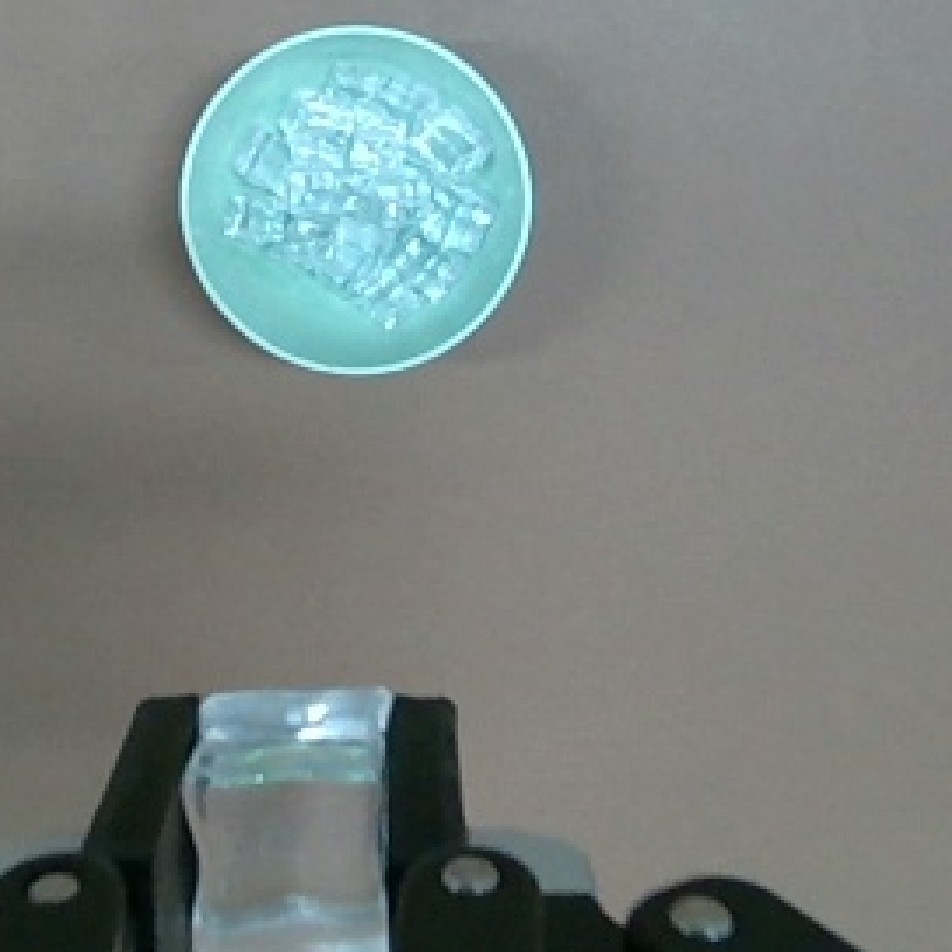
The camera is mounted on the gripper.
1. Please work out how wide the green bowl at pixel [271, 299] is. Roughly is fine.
14cm
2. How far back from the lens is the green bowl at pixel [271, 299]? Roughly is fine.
55cm
